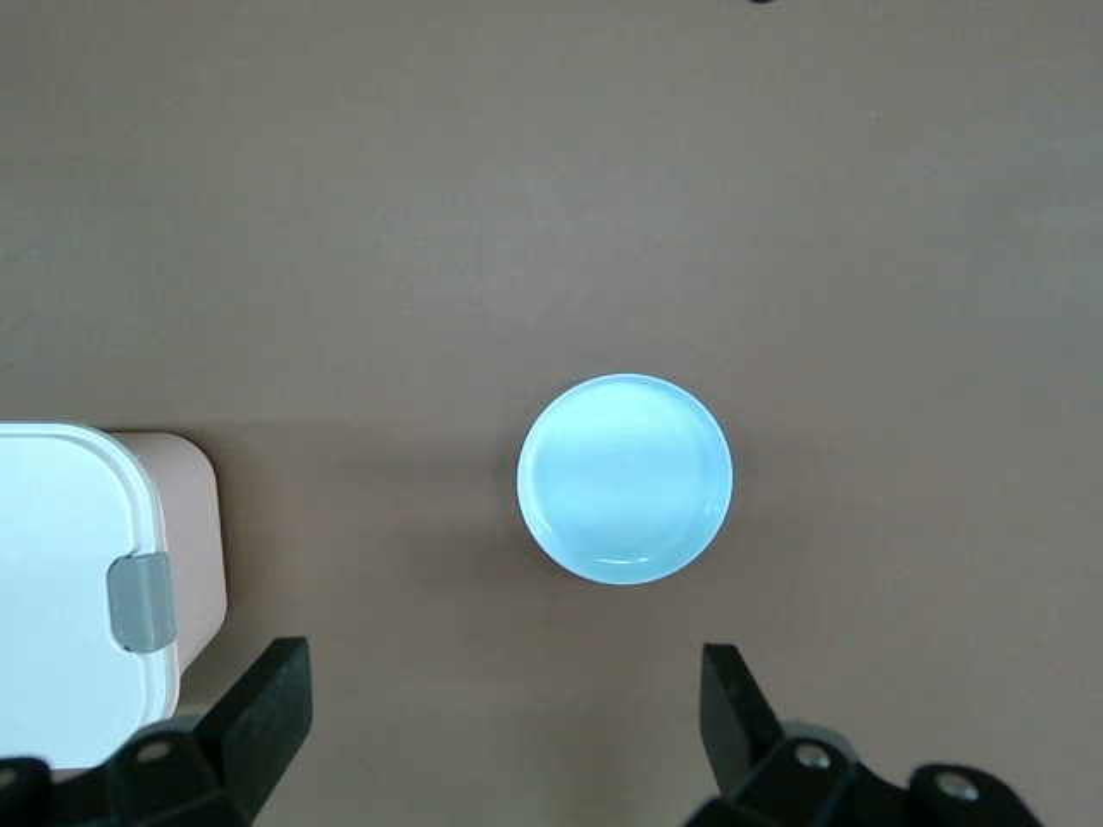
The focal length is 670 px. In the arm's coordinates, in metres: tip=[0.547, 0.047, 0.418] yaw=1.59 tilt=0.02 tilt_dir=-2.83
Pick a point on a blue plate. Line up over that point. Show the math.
Blue plate: pixel (626, 478)
Where the gripper would land: (541, 438)
Gap right in the picture: about 0.073 m
Gap up in the picture: about -0.037 m
Picture right, in the arm's axes = (cos(yaw), sin(yaw)) = (cos(1.59), sin(1.59)) = (-0.019, 1.000)
Picture up, in the arm's axes = (-sin(yaw), cos(yaw)) = (-1.000, -0.019)
Move = gap right * picture right + gap up * picture up = 0.073 * (-0.019, 1.000) + (-0.037) * (-1.000, -0.019) = (0.036, 0.074) m
New position = tip + move = (0.547, 0.047) + (0.036, 0.074) = (0.583, 0.121) m
Length of the move = sqrt(0.036^2 + 0.074^2) = 0.082 m
Lined up before the move (within 0.02 m)? 0.082 >= 0.02, so no
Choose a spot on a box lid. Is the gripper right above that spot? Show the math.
Box lid: pixel (90, 672)
Where the gripper would land: (541, 438)
Gap right in the picture: about -0.301 m
Gap up in the picture: about -0.133 m
Picture right, in the arm's axes = (cos(yaw), sin(yaw)) = (cos(1.59), sin(1.59)) = (-0.019, 1.000)
Picture up, in the arm's axes = (-sin(yaw), cos(yaw)) = (-1.000, -0.019)
Move = gap right * picture right + gap up * picture up = -0.301 * (-0.019, 1.000) + (-0.133) * (-1.000, -0.019) = (0.139, -0.298) m
New position = tip + move = (0.547, 0.047) + (0.139, -0.298) = (0.686, -0.251) m
Length of the move = sqrt(0.139^2 + (-0.298)^2) = 0.329 m
Lined up (within 0.02 m)? 0.329 >= 0.02, so no
